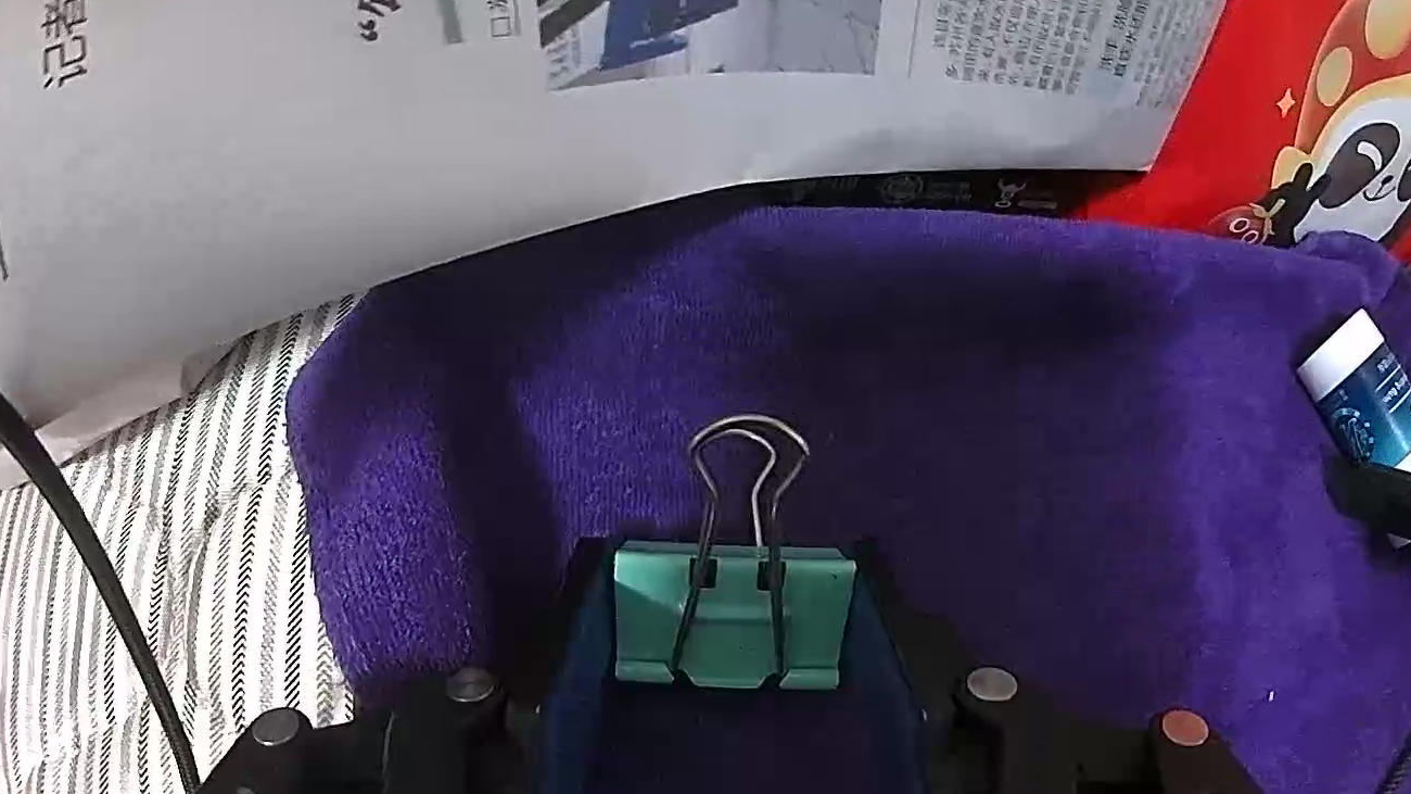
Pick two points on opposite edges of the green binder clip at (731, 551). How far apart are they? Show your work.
Actual span ≈ 3.7 cm
Edge pixels: (617, 551), (839, 551)
Apparent span = 839 − 617 = 222 px
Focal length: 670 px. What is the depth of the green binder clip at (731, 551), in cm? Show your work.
Distance from the camera = focal length × actual span / apparent span = 670 × 3.7 / 222 = 11.2 cm
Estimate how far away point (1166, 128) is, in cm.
13.5
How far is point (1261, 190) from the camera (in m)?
0.15
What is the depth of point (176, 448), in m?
0.13
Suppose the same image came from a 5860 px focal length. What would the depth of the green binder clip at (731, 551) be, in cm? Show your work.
Distance from the camera = focal length × actual span / apparent span = 5860 × 3.7 / 222 = 97.7 cm
